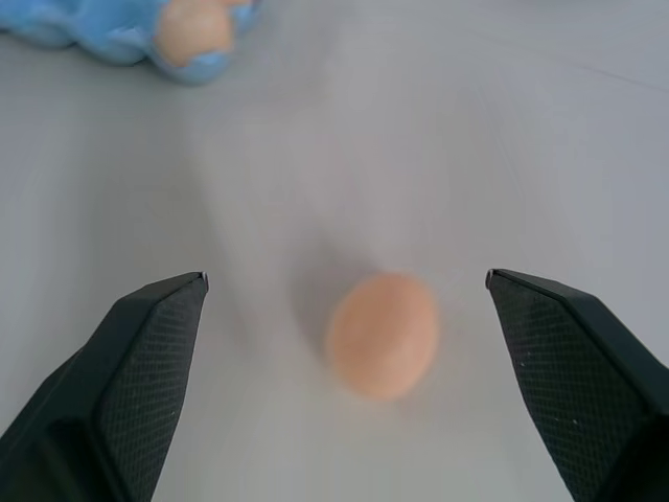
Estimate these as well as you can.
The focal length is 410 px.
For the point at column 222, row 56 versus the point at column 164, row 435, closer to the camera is the point at column 164, row 435.
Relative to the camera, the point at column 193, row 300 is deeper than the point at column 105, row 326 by 1 inch.
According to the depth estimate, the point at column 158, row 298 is 3 inches from the camera.
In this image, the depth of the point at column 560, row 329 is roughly 3 inches.
